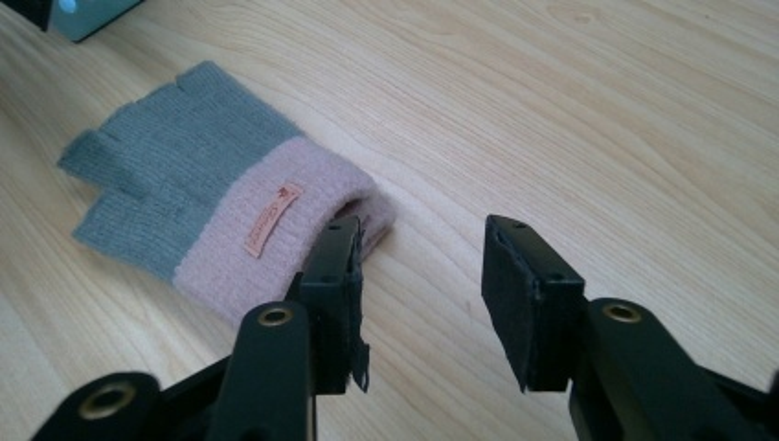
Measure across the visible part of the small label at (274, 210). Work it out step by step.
True size ≈ 3.1 cm
Edge pixels: (248, 251), (293, 184)
Size in the image = √((293 − 248)² + (251 − 184)²) = 81 px
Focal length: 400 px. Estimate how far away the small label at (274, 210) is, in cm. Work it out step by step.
Distance = focal length × true size ÷ size in the image = 400 × 3.1 ÷ 81 = 15.3 cm
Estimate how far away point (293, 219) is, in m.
0.150
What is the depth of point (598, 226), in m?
0.193
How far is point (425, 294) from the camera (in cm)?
18.0
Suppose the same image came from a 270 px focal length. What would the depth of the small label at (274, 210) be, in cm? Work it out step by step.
Distance = focal length × true size ÷ size in the image = 270 × 3.1 ÷ 81 = 10.3 cm
